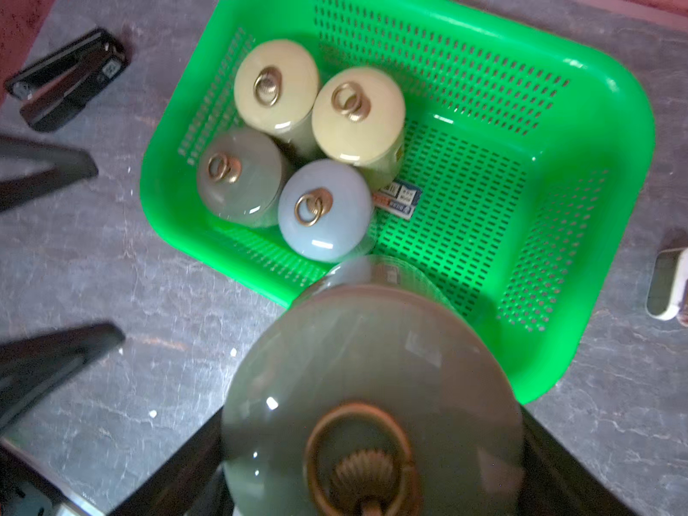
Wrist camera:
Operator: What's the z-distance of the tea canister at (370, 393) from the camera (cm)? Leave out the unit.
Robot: 6.8
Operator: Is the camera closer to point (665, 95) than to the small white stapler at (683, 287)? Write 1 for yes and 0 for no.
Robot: 0
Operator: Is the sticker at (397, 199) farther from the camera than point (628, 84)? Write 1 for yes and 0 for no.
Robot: 1
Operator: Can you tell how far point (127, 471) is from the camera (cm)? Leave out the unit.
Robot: 35.3
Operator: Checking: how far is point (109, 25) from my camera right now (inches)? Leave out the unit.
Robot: 16.9
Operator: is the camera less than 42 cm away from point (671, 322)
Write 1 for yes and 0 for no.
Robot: 1
